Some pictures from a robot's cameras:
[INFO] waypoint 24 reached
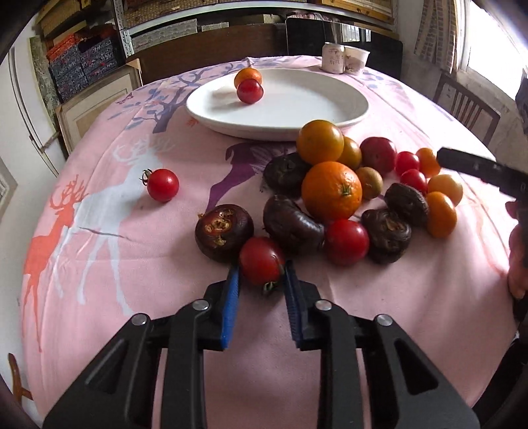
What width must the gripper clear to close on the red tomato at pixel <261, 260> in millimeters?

25

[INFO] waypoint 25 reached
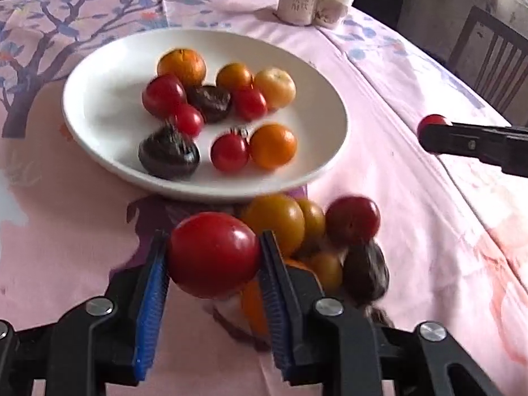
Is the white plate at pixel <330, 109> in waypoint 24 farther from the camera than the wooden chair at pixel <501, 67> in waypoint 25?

no

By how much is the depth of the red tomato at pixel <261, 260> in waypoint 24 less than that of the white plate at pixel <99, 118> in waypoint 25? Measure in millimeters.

184

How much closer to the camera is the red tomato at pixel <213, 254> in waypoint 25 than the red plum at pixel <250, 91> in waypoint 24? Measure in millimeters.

144

